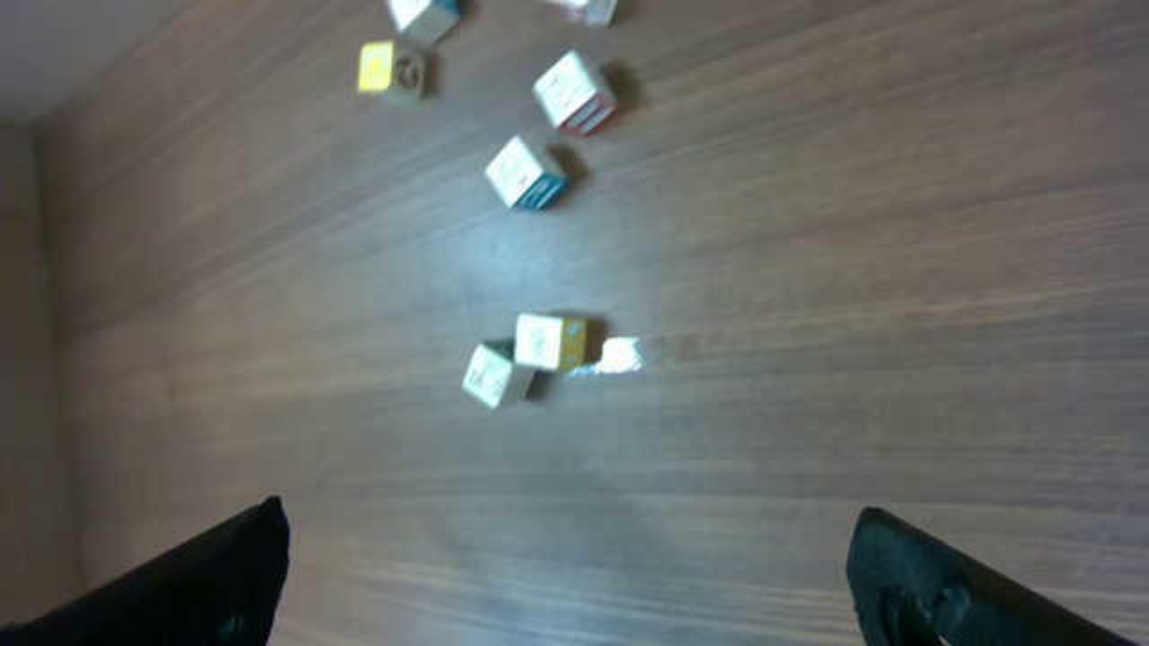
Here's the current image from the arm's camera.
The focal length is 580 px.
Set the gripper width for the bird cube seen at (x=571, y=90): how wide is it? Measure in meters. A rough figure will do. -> Around 0.04 m across.
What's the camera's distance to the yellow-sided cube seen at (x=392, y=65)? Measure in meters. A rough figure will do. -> Approximately 0.38 m.
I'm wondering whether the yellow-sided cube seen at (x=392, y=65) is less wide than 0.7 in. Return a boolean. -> False
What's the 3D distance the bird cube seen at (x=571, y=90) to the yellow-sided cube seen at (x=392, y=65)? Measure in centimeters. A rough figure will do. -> I'd say 14 cm.
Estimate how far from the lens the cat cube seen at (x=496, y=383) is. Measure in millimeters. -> The camera is 350 mm from the cat cube seen at (x=496, y=383).
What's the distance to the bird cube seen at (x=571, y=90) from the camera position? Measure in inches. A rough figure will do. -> Its depth is about 12 in.
